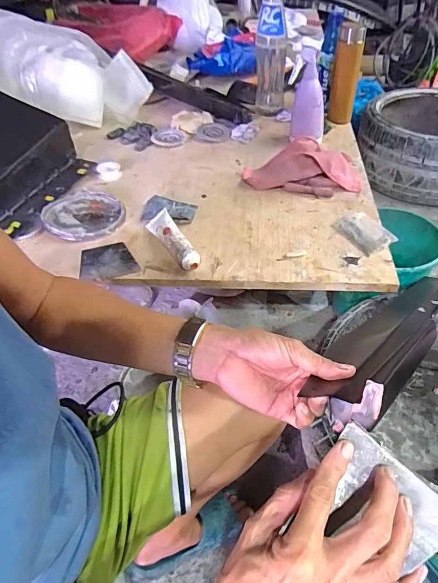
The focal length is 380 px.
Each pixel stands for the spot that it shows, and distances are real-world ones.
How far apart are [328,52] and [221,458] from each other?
1084mm

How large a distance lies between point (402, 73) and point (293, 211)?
2.123 m

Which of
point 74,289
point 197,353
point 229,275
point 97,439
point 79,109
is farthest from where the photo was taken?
point 79,109

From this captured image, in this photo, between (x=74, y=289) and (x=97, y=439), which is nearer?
(x=74, y=289)

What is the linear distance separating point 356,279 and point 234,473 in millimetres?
391

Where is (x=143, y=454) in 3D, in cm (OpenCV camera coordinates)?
(-10.1, 22.2, 49.1)

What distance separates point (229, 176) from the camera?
94.1cm

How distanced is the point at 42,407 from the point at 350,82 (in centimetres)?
109.6

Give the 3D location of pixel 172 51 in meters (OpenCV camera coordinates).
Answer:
(-0.146, -0.829, 1.584)

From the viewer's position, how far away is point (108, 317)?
0.393 metres

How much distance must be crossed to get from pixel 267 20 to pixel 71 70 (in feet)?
1.620

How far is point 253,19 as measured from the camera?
1.611 meters

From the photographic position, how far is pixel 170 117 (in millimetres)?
1187

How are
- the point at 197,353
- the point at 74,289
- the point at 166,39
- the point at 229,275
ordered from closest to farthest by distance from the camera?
the point at 197,353
the point at 74,289
the point at 229,275
the point at 166,39

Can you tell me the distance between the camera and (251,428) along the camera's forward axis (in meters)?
0.495

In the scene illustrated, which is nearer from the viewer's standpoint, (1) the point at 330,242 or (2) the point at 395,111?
(1) the point at 330,242

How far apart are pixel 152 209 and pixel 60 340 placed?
1.519 ft

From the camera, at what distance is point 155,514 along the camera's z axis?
19.28 inches

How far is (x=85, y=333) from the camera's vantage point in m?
0.399

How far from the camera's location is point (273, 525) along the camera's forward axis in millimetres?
231

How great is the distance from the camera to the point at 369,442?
0.829 ft

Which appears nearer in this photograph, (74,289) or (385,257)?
(74,289)

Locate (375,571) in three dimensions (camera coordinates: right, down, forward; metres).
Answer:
(0.096, 0.173, 0.194)
